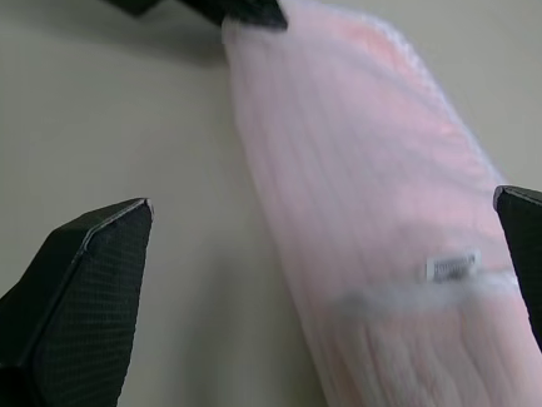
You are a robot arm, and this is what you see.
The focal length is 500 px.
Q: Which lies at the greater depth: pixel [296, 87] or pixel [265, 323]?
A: Pixel [296, 87] is the more distant one.
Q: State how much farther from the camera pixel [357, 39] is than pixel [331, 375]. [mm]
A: It's 121mm deeper.
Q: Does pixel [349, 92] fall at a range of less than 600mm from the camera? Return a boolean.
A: True
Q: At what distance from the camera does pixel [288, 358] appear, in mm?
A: Somewhere near 160mm.
